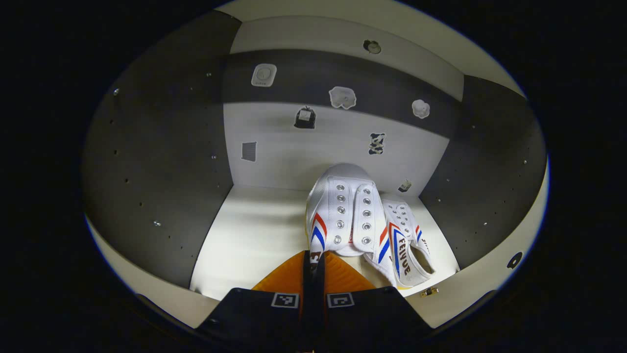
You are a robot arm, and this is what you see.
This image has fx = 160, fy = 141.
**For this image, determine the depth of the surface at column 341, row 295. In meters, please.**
0.062 metres

